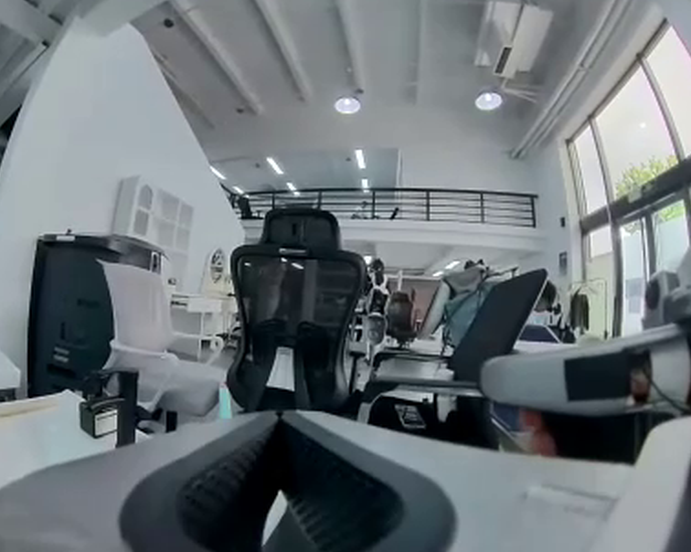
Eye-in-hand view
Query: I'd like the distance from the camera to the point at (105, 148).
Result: 5.8 ft
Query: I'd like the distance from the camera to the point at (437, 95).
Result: 18.0 ft
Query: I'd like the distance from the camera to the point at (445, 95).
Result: 18.0 ft
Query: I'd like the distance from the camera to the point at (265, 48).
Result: 14.1 ft
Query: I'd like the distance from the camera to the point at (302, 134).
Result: 19.3 ft
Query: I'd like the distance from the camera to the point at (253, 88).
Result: 17.2 ft
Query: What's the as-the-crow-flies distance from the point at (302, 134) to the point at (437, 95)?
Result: 10.3 ft
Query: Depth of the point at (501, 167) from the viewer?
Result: 19.2 ft
